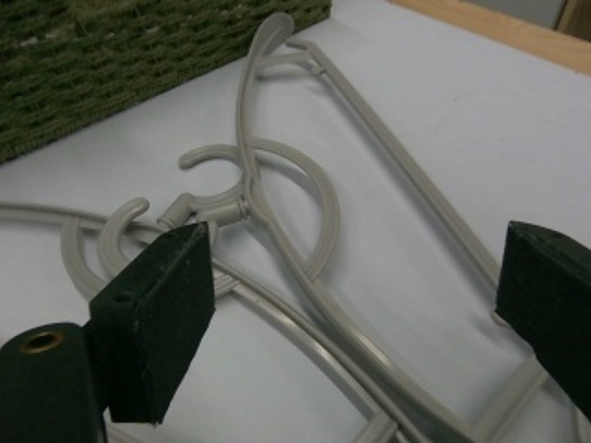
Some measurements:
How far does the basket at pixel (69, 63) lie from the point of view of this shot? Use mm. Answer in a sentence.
Looking through the camera, the basket at pixel (69, 63) is about 293 millimeters away.

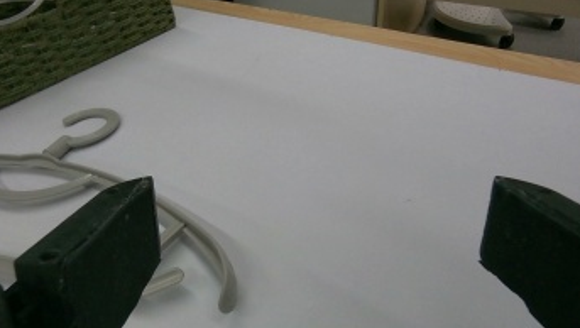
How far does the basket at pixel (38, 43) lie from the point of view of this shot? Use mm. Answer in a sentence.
Looking through the camera, the basket at pixel (38, 43) is about 403 millimeters away.

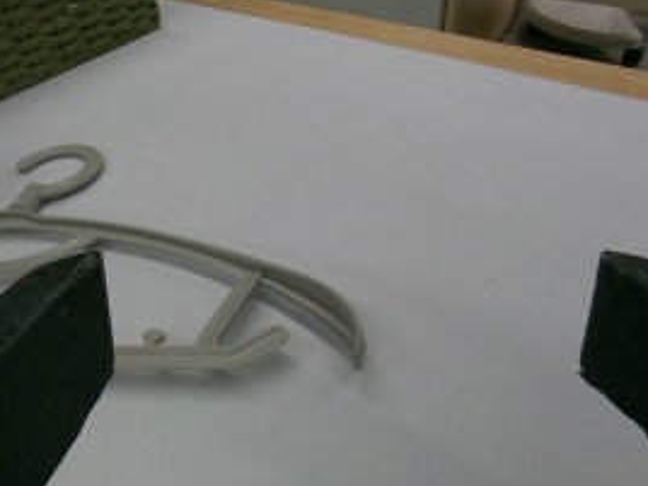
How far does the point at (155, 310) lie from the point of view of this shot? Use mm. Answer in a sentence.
Looking through the camera, the point at (155, 310) is about 256 millimeters away.

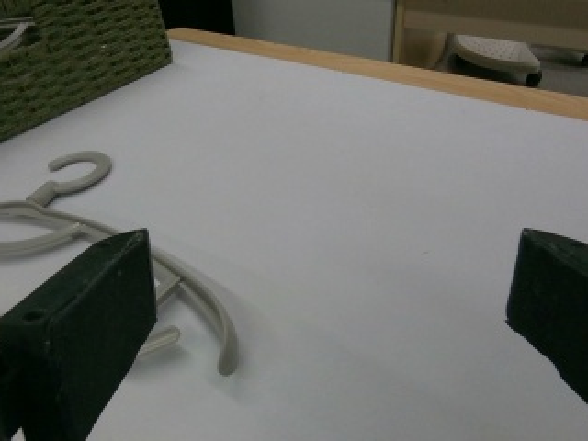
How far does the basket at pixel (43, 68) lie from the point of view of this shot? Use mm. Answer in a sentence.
Looking through the camera, the basket at pixel (43, 68) is about 413 millimeters away.

